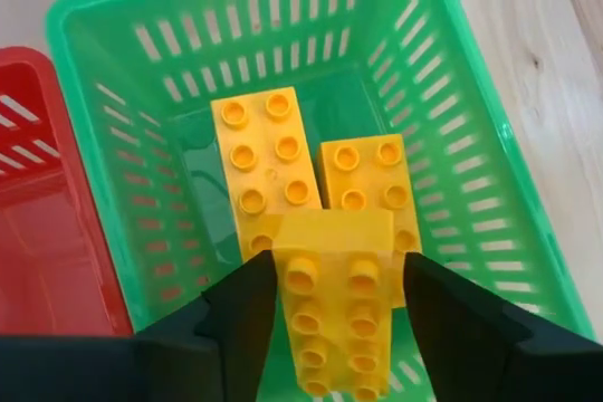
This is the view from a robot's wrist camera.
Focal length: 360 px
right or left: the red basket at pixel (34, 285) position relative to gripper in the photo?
left
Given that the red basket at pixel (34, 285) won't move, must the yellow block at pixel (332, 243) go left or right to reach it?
left
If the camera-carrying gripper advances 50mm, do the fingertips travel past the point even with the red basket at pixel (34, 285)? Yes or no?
yes
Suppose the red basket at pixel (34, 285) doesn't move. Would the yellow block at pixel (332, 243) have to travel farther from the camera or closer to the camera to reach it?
farther
